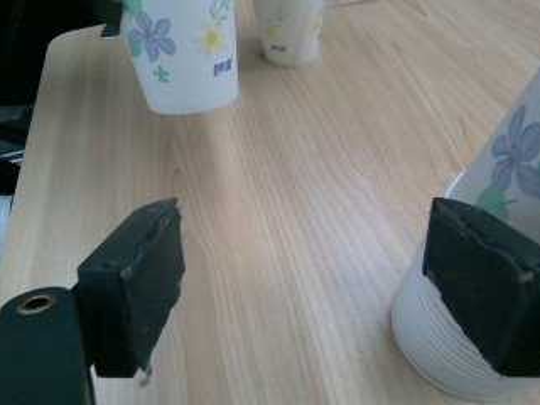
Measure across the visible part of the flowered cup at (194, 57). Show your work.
True size ≈ 5.3 cm
Edge pixels: (130, 57), (235, 57)
Size in pixels = 235 − 130 = 105 px
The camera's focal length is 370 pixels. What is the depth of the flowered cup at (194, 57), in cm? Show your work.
Depth = focal length × true size ÷ size in pixels = 370 × 5.3 ÷ 105 = 18.7 cm
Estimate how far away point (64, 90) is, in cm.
35.5
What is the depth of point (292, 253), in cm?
23.0
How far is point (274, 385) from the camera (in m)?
0.187
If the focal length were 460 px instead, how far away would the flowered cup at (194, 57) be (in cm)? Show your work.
Depth = focal length × true size ÷ size in pixels = 460 × 5.3 ÷ 105 = 23.2 cm
